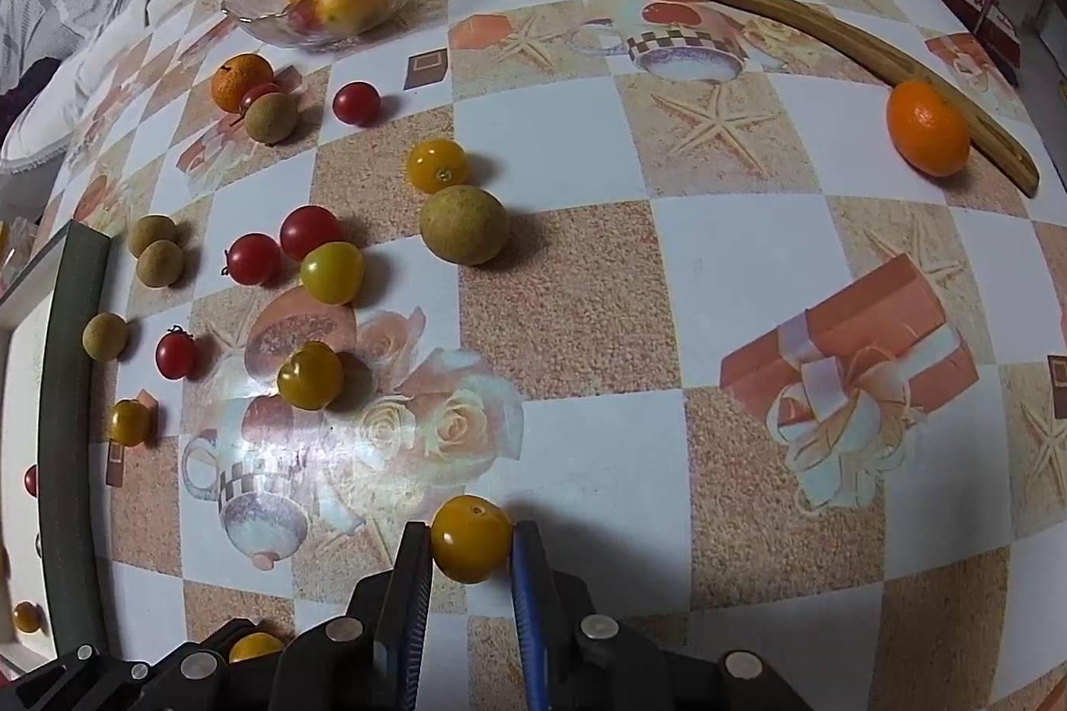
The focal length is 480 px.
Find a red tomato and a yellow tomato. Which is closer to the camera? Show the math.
Red tomato: at (307, 227), depth ≈ 15.5 cm
Yellow tomato: at (472, 533), depth ≈ 11.3 cm
Comparison: 11.3 < 15.5
Closer to the camera: yellow tomato
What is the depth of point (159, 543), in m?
0.183
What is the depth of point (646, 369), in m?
0.131
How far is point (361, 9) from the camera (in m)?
0.167
